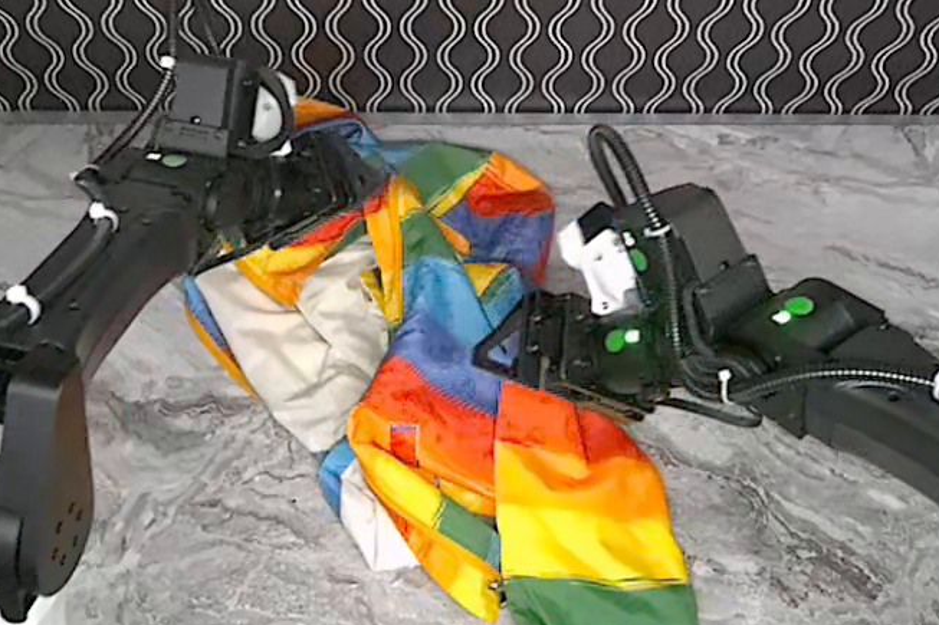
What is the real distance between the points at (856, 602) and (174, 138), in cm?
65.9
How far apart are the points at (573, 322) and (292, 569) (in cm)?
35.2
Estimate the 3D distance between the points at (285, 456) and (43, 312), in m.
0.449
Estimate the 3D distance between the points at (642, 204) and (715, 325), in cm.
8.4
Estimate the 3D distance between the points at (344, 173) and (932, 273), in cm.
63.6
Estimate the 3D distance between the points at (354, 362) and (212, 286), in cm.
16.2
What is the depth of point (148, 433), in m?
0.976
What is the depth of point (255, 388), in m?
0.989
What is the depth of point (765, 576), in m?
0.893
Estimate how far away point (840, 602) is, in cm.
88.1
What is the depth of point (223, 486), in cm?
94.6
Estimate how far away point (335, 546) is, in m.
0.911
